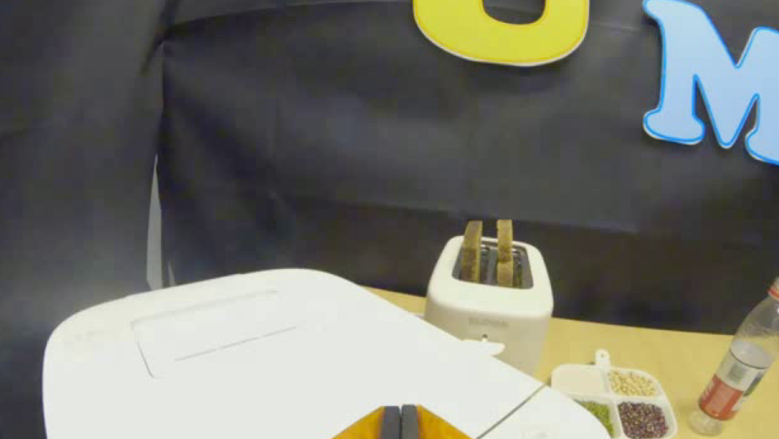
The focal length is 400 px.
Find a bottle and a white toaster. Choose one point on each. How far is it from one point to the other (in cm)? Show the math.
Bottle: at (727, 386), depth: about 33.3 cm
White toaster: at (490, 314), depth: about 39.4 cm
Offset in the image plane: about 32.5 cm
Depth offset = 39.4 - 33.3 = 6.1 cm
Distance = sqrt(offset in the image plane^2 + depth offset^2) = sqrt(32.5^2 + 6.1^2) = 33.1 cm
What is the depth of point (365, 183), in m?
0.705
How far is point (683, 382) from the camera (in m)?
0.478
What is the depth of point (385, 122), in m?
0.661
